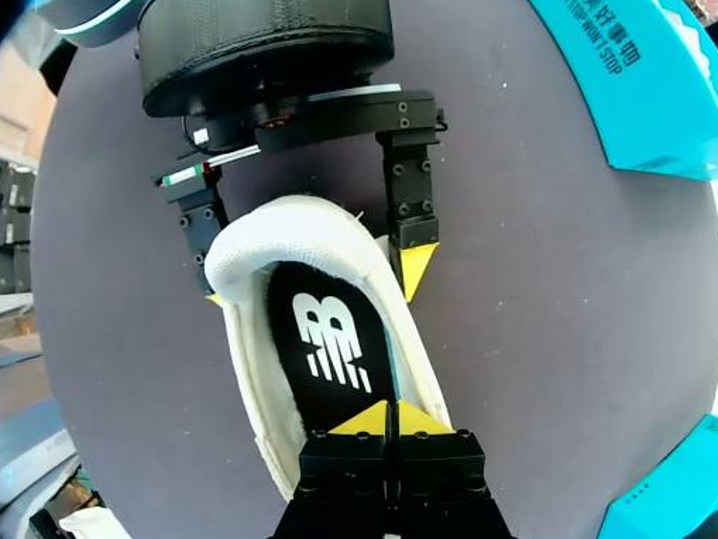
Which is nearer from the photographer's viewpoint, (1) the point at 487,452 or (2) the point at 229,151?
(2) the point at 229,151

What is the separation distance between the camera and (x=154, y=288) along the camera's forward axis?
7.44 inches

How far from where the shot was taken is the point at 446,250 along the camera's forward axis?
0.623ft

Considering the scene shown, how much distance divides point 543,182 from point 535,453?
22.9cm

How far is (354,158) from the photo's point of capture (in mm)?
192

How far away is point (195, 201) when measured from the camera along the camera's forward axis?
123 mm

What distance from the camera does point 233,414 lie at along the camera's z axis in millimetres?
186

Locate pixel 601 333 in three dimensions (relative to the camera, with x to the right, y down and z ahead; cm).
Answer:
(20.7, 5.2, 18.9)

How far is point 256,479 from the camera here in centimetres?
18.5

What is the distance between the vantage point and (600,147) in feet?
0.635

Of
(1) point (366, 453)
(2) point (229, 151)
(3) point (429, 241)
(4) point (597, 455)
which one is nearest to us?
(1) point (366, 453)

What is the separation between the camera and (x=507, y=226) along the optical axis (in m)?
0.191

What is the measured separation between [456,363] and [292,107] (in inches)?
7.05

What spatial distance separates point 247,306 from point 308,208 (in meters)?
0.051

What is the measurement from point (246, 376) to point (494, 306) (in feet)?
0.533

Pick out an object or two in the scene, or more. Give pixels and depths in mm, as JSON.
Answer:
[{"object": "single black insole", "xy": [329, 339], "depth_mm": 148}]

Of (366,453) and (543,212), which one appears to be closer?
(366,453)

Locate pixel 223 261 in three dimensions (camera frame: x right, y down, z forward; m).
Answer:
(-0.036, -0.003, 0.072)
